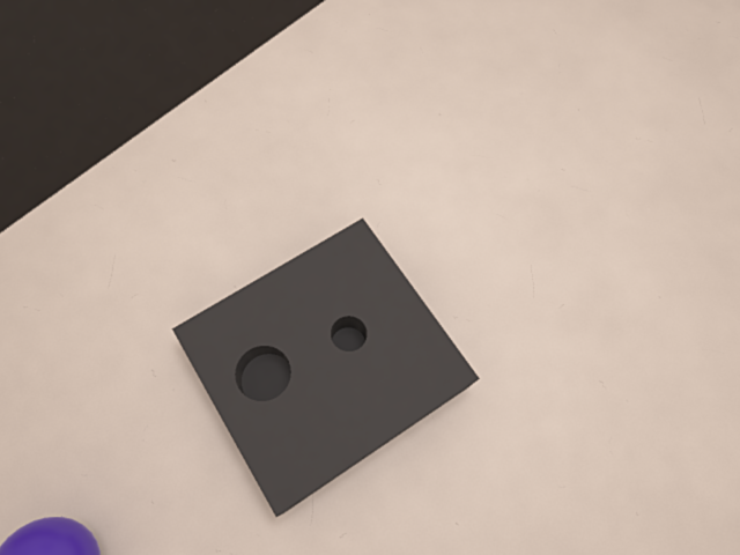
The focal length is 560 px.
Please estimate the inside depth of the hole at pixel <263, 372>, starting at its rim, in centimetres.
2

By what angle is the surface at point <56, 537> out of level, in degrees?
51

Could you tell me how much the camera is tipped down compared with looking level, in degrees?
69

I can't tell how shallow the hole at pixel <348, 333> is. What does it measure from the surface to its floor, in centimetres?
2

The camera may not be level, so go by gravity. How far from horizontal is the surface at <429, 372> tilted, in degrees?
0

